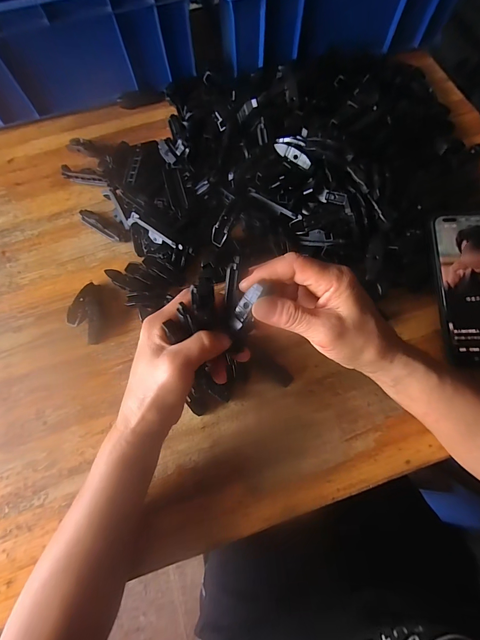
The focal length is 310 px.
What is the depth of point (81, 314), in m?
0.335
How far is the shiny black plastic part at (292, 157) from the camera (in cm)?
33.5
